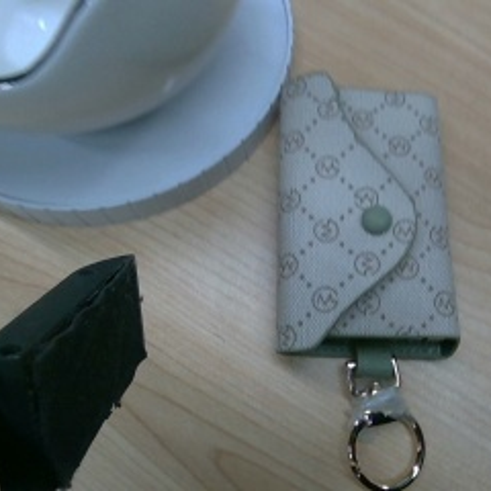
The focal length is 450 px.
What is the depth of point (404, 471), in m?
0.153
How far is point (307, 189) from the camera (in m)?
0.158
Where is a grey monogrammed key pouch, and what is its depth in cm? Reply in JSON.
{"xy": [365, 246], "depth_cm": 15.1}
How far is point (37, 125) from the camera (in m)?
0.134
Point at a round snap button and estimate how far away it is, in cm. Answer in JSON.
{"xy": [377, 221], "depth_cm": 15.2}
